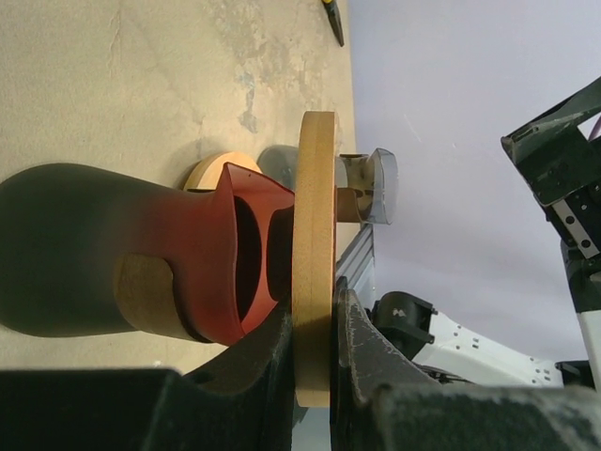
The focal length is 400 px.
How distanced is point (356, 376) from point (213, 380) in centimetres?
2.5

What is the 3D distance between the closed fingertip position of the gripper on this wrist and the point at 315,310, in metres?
0.034

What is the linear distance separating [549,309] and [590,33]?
488 mm

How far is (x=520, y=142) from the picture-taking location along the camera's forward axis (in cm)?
26.7

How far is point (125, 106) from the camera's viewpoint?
0.267 m

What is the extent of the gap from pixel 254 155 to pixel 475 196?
48.4 cm

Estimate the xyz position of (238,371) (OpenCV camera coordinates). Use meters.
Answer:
(-0.011, 0.027, 0.076)

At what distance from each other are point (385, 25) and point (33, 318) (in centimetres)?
68.4

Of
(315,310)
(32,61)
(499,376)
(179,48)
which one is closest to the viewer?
(315,310)

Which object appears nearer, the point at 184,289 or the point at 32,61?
the point at 184,289

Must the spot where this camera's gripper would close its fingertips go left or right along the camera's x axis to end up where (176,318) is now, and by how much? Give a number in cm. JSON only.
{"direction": "left", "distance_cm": 6.1}

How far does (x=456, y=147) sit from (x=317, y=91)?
0.304 meters

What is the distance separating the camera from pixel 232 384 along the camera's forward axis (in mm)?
69

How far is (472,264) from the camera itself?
2.515 feet

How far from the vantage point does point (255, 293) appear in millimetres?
175

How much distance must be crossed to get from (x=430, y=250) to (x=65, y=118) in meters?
0.693

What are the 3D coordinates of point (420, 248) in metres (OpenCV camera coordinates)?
(0.245, 0.047, 0.804)

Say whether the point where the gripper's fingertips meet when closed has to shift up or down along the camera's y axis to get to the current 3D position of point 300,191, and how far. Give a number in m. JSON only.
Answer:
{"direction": "up", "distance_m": 0.036}

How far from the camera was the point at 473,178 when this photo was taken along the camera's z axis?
0.714 metres

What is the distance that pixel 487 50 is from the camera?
0.638m

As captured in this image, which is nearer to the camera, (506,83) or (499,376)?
(499,376)

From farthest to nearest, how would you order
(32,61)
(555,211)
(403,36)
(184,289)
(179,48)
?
(403,36) → (179,48) → (555,211) → (32,61) → (184,289)

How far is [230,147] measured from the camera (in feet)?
1.224

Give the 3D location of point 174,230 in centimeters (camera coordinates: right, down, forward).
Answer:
(-5.4, 0.2, 18.1)

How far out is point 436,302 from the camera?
828 mm

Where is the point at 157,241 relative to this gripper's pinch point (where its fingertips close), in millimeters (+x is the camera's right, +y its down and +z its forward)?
(-70, -18, 34)

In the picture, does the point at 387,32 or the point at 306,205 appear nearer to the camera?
the point at 306,205
